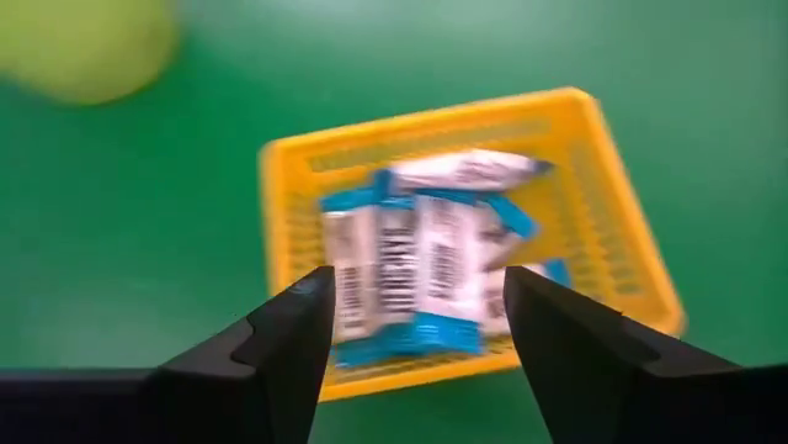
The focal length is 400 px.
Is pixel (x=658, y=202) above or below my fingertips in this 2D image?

above

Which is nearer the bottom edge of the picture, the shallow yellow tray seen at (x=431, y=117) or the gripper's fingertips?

the gripper's fingertips

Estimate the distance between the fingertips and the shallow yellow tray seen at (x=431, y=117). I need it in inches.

roughly 3.9 inches

